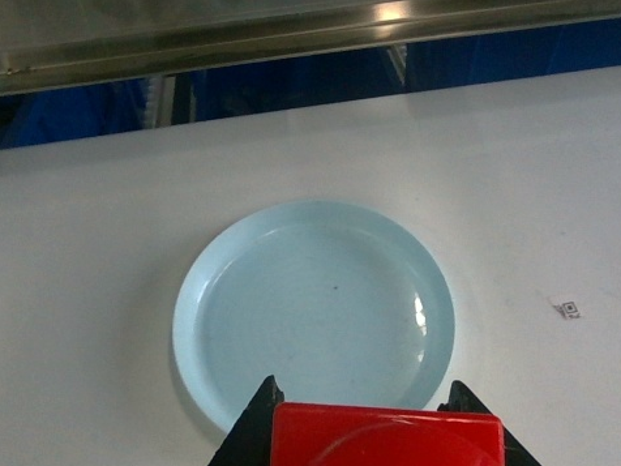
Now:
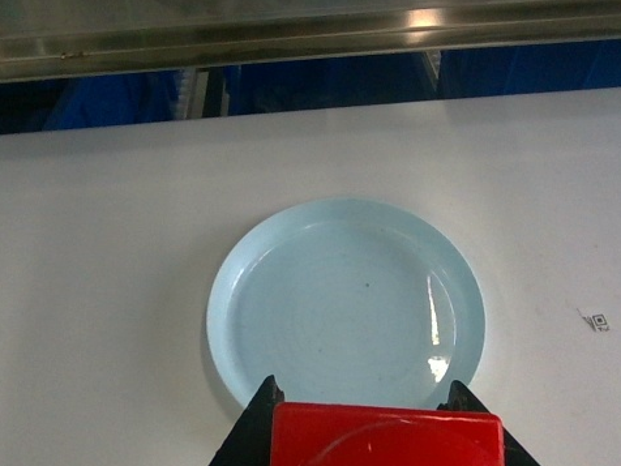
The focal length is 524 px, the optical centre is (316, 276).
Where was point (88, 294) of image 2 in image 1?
[51, 314]
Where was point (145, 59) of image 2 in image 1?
[94, 70]
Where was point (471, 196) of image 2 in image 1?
[437, 190]
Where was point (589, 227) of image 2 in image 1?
[555, 215]
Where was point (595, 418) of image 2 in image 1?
[570, 407]
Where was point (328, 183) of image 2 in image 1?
[292, 185]
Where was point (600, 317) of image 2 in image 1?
[571, 305]
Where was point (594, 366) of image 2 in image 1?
[566, 354]
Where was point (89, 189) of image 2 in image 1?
[48, 207]
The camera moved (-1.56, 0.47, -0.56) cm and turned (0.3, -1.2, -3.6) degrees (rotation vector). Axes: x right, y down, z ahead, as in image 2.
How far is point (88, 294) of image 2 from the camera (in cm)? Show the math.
Match in image 1: (51, 314)
Lens distortion: small
With the camera's turn undone = (51, 314) rotated by (-0.3, 1.2, 3.6) degrees = (63, 300)
Shift in x = 63 - 88 = -25 px
Pixels from centre = 63 - 316 = -253 px
Depth = (focal length · move right - pixels from centre · move ahead) / shift = (524 · (-1.56) - (-253) · (-0.56)) / (-25) = (-817.44 - 141.68) / (-25) = -959.12 / (-25) = 38.4 cm
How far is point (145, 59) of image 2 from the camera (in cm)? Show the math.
Match in image 1: (94, 70)
Lens distortion: small
With the camera's turn undone = (94, 70) rotated by (-0.3, 1.2, 3.6) degrees = (120, 62)
Shift in x = 120 - 145 = -25 px
Pixels from centre = 120 - 316 = -196 px
Depth = (focal length · move right - pixels from centre · move ahead) / shift = (524 · (-1.56) - (-196) · (-0.56)) / (-25) = (-817.44 - 109.76) / (-25) = -927.2 / (-25) = 37.1 cm
